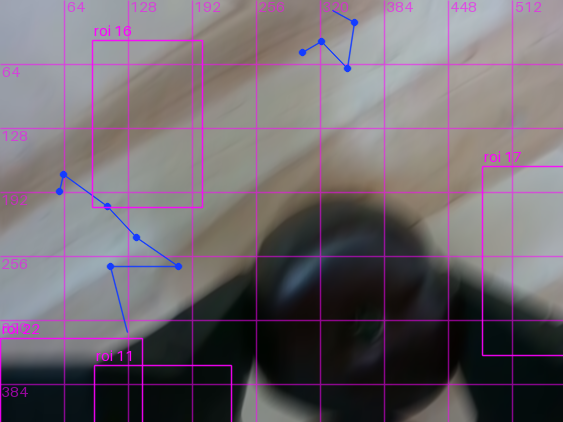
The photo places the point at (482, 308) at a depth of 77 mm.
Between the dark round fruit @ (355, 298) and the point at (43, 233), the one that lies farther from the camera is the point at (43, 233).
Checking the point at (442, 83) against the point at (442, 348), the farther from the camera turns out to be the point at (442, 83).
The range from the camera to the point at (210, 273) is 129 mm.
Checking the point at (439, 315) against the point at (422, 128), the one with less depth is the point at (439, 315).
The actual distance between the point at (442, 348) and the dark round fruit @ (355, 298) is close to 23 mm.
